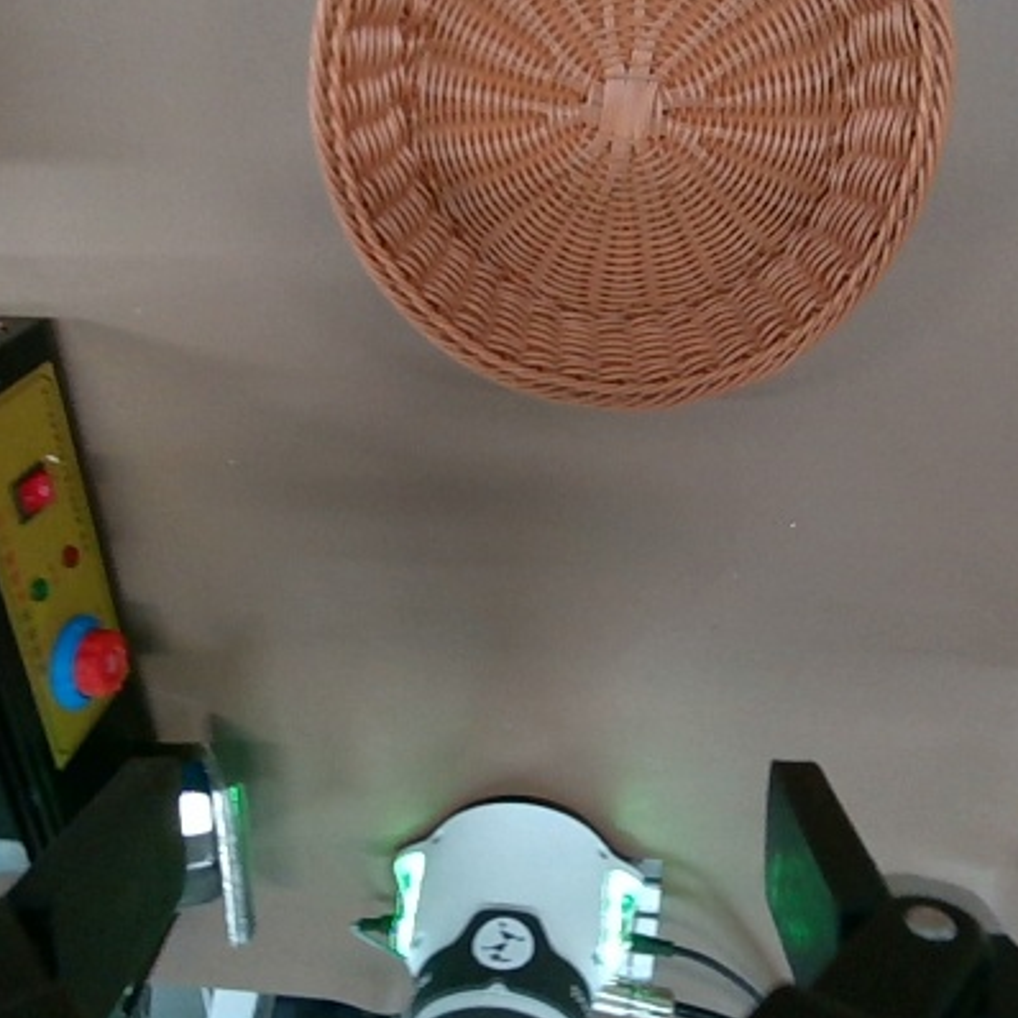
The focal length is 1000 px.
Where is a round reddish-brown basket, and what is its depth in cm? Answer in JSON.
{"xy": [633, 75], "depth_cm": 49.5}
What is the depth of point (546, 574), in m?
0.639
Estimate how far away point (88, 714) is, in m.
0.626
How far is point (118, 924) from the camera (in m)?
0.126
